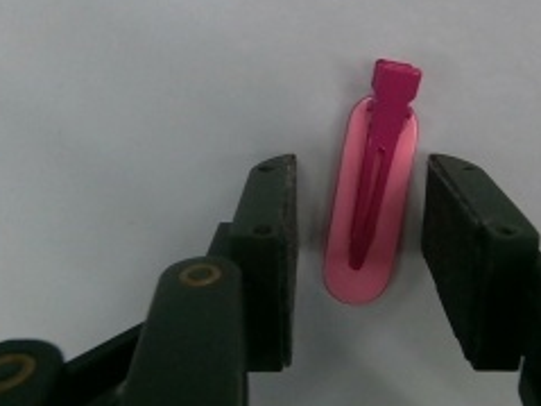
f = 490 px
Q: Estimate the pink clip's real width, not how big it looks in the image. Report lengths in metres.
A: 0.015m.
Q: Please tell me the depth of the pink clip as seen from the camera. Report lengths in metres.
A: 0.095m.
